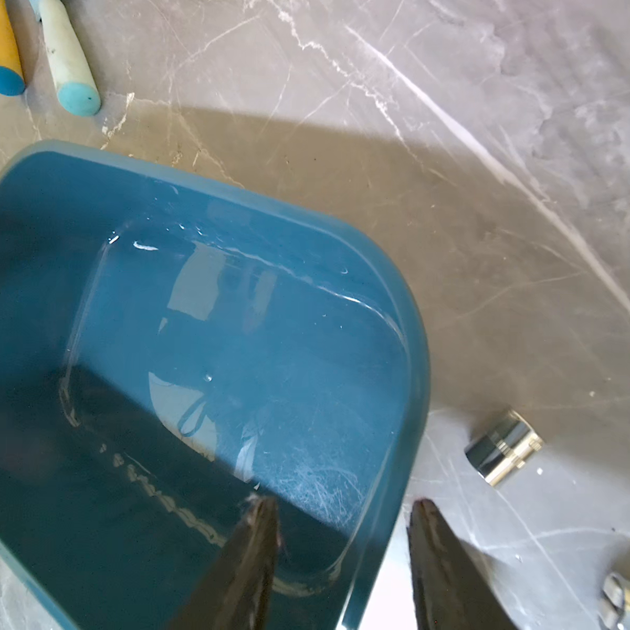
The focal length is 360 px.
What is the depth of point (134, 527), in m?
0.171
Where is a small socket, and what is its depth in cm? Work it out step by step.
Location: (498, 453)
Edges: (479, 473), (527, 423)
Size in pixels = √((527 - 479)² + (473 - 423)²) = 69 px
Real size ≈ 2.5 cm
Distance = focal length · real size / size in pixels = 360 · 2.5 / 69 = 13.0 cm
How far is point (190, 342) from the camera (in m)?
0.196
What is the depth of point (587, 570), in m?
0.132
